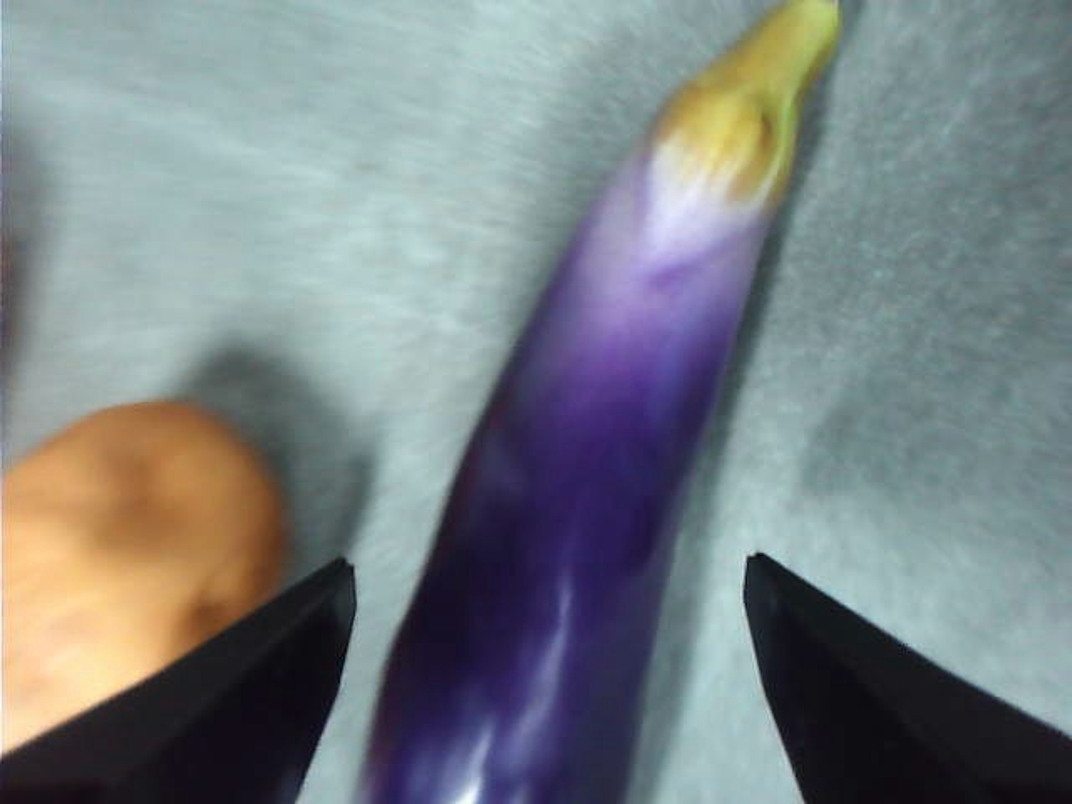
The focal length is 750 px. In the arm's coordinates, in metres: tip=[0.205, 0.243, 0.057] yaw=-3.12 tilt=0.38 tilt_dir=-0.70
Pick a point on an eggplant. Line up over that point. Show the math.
Eggplant: at (587, 486)
Spot straight below the gripper: (555, 581)
Offset right in the image ≈ 0.007 m
Offset up in the image ≈ 0.019 m
Image right, in the arm's axes = (cos(yaw), sin(yaw)) = (cos(-3.12), sin(-3.12)) = (-1.000, -0.022)
Image up, in the arm's axes = (-sin(yaw), cos(yaw)) = (0.022, -1.000)
Move = offset right · image right + offset up · image up = 0.007 · (-1.000, -0.022) + 0.019 · (0.022, -1.000) = (-0.007, -0.019) m
Target = tip + move = (0.205, 0.243) + (-0.007, -0.019) = (0.198, 0.224) m
Distance to move = √((-0.007)² + (-0.019)²) = 0.02025 m
Lined up already (within 0.02 m)? 0.02025 ≥ 0.02, so no
